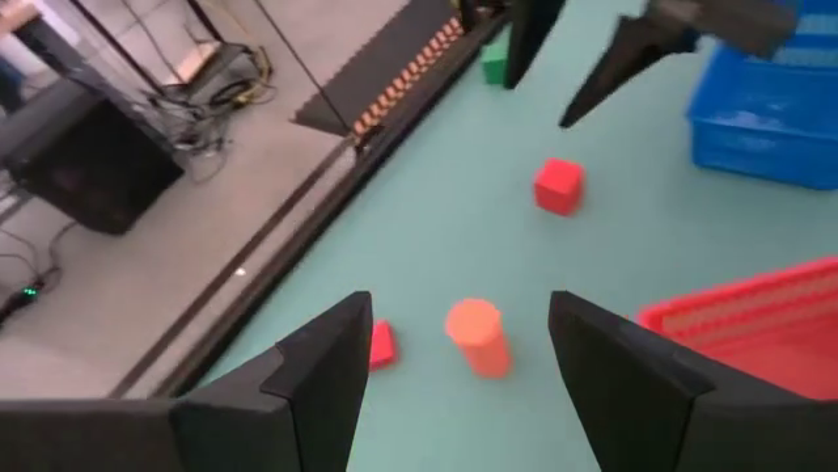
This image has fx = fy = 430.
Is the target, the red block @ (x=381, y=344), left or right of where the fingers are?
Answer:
left
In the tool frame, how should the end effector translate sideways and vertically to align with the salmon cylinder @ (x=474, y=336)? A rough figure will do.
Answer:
right by 2 cm; down by 8 cm
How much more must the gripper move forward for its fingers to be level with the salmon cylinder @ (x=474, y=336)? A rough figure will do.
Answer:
11 cm
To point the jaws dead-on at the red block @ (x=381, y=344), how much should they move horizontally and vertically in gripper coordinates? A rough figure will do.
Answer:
left by 4 cm; down by 12 cm
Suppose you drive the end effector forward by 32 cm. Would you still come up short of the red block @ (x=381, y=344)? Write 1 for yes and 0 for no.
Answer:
0
